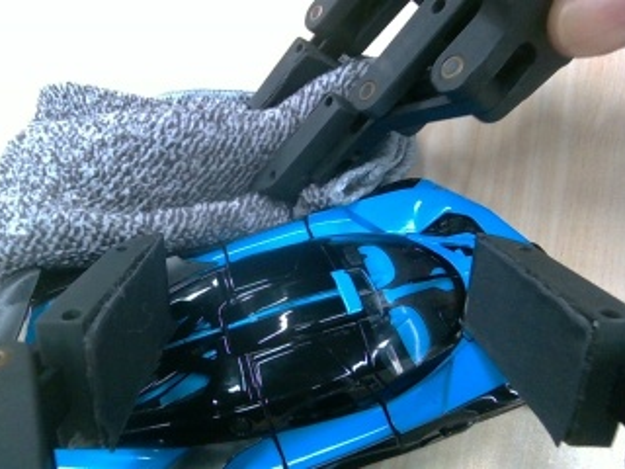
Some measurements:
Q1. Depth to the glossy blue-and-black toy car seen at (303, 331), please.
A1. Its depth is about 9.4 cm.

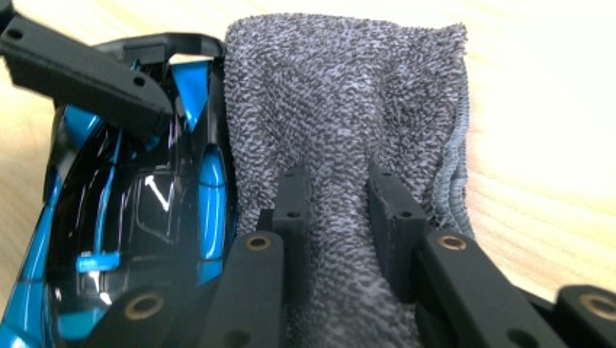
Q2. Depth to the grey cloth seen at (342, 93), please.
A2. Its depth is about 8.9 cm.

